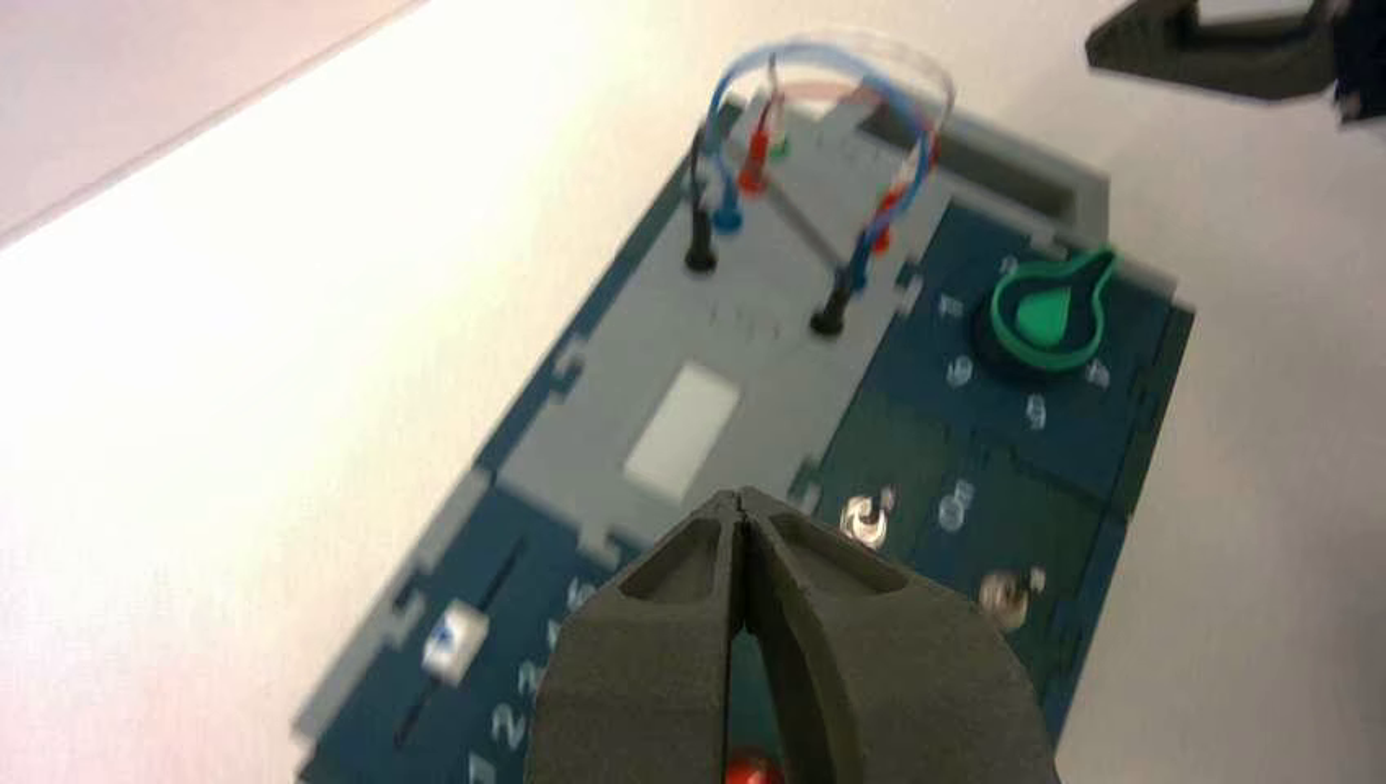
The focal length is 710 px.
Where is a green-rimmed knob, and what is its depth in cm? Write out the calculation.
Position in the image: (1041, 319)
Opposite edges: (991, 295), (1104, 316)
Span in pixels = sqrt((1104 - 991)^2 + (316 - 295)^2) = 115 px
Physical span ≈ 4.2 cm
Depth = focal length * physical span / span in pixels = 710 * 4.2 / 115 = 25.9 cm
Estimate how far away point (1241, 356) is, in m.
0.380
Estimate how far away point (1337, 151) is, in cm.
43.3
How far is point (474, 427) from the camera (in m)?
0.349
